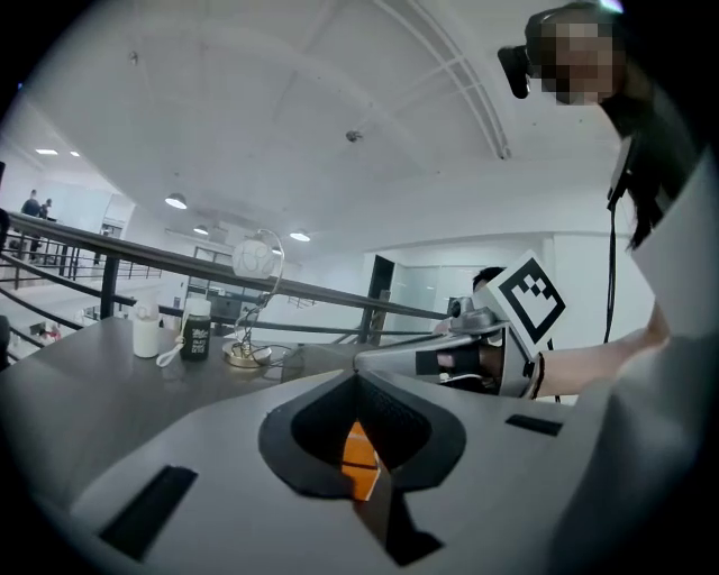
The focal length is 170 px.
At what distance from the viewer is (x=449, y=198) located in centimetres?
232.9

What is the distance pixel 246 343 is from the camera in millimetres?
442

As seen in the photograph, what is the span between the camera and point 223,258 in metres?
5.05

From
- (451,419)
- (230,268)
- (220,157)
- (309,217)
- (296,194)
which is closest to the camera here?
(451,419)

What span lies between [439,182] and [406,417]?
336.2cm

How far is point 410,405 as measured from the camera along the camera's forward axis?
0.06m

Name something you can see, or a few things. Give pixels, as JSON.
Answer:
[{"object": "orange pack", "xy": [357, 455]}]

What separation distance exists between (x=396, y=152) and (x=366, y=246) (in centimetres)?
197.7

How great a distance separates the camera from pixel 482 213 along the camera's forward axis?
1936mm

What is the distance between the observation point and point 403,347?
0.442ft

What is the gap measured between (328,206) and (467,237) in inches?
132.88

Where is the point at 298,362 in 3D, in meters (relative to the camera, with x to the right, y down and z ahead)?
(-0.191, 0.243, 0.500)

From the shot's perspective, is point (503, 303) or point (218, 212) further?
point (218, 212)

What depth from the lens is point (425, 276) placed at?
4547 millimetres

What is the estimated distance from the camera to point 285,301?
16.652 ft

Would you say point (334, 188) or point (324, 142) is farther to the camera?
point (334, 188)

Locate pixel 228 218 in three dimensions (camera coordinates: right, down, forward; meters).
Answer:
(-4.235, -2.254, 4.530)

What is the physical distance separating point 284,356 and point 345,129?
3121 millimetres
